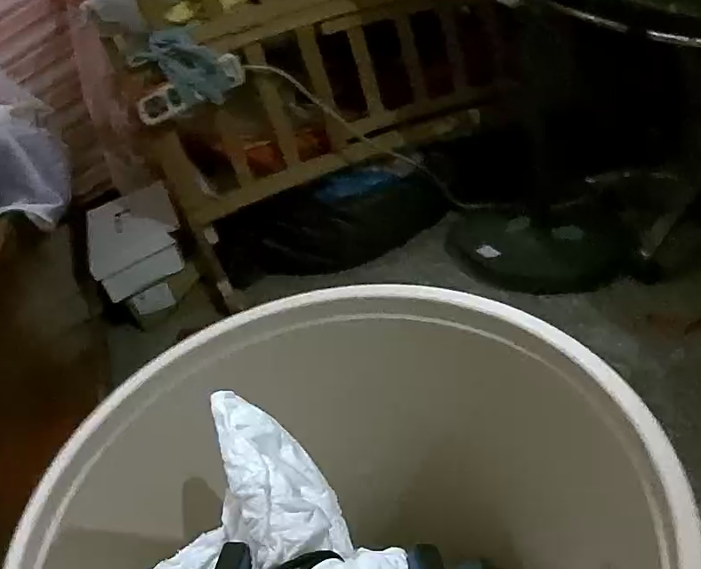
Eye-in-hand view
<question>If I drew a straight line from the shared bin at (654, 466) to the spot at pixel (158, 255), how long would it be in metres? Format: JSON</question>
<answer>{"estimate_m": 1.009}</answer>
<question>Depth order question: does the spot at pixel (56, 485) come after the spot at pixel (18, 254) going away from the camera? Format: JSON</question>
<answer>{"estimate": false}</answer>
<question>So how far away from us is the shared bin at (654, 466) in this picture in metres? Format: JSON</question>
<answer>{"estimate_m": 0.157}</answer>
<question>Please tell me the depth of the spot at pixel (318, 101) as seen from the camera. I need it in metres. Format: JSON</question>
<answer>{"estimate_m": 0.945}</answer>
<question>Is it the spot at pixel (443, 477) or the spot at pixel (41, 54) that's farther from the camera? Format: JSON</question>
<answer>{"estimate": "spot at pixel (41, 54)"}</answer>
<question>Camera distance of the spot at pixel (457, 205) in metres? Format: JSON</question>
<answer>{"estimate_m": 1.120}</answer>
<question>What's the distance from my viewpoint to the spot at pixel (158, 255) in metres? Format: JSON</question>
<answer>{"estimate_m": 1.039}</answer>
